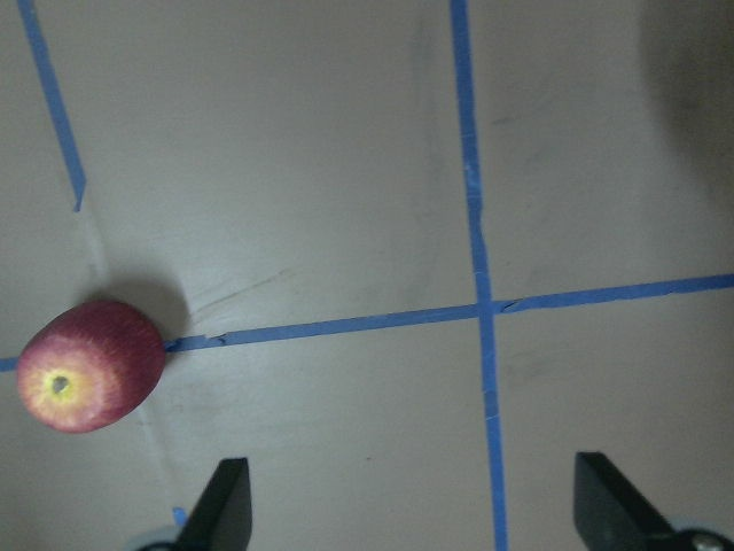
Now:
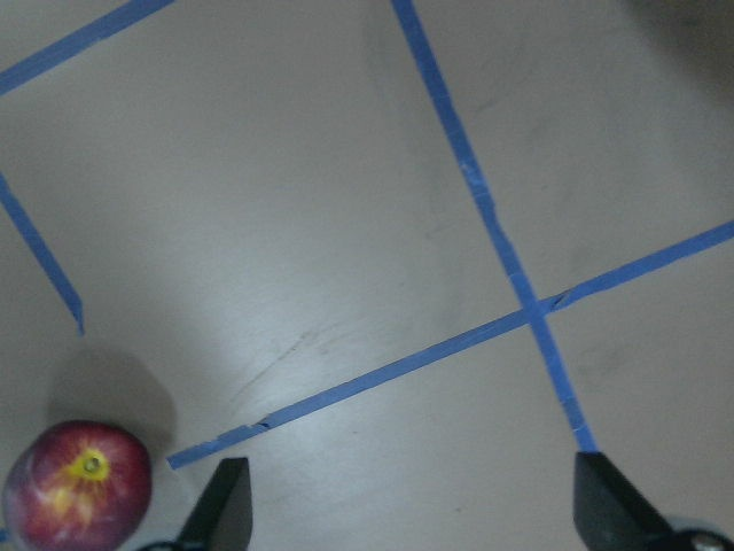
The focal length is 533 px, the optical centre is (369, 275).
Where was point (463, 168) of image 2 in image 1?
[466, 168]
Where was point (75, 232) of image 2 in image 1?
[98, 116]
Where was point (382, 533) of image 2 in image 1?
[297, 462]
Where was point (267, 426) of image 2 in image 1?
[224, 342]
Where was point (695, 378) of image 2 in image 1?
[598, 402]
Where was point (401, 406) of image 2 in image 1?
[348, 358]
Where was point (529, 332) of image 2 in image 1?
[476, 325]
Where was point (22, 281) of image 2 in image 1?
[34, 146]
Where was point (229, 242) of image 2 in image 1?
[240, 169]
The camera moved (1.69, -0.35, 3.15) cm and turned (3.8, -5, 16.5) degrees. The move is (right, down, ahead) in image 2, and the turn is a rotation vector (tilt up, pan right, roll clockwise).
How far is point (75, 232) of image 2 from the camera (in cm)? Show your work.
Match in image 1: (98, 116)
Lens distortion: small
Without the rotation = (98, 116) rotated by (-3.8, 5, -16.5) degrees = (130, 231)
Shift in x = 130 − 75 = 55 px
Pixels from centre = 130 − 369 = -239 px
Depth = (focal length × move right − pixels from centre × move ahead) / shift = (533 × 1.69 − (-239) × 3.15) / 55 = (900.77 − (-752.85)) / 55 = 1653.62 / 55 = 30.1 cm
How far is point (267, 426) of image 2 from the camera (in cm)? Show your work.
Match in image 1: (224, 342)
Lens distortion: small
Without the rotation = (224, 342) rotated by (-3.8, 5, -16.5) degrees = (300, 408)
Shift in x = 300 − 267 = 33 px
Pixels from centre = 300 − 369 = -69 px
Depth = (focal length × move right − pixels from centre × move ahead) / shift = (533 × 1.69 − (-69) × 3.15) / 33 = (900.77 − (-217.35)) / 33 = 1118.12 / 33 = 33.9 cm
